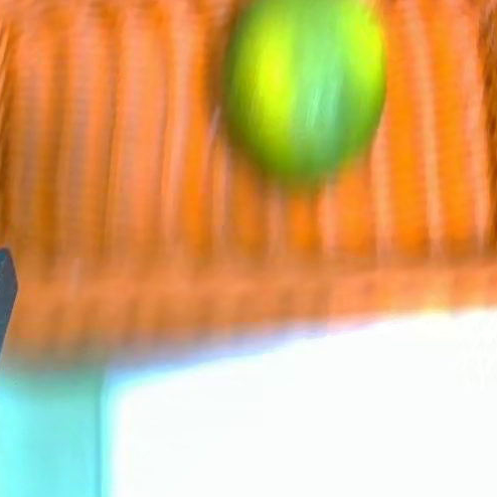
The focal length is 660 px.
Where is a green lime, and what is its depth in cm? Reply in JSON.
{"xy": [307, 39], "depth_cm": 27.2}
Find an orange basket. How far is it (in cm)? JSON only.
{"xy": [25, 138], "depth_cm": 31.2}
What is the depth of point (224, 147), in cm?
30.5
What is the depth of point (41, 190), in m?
0.307
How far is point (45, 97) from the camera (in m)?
0.315
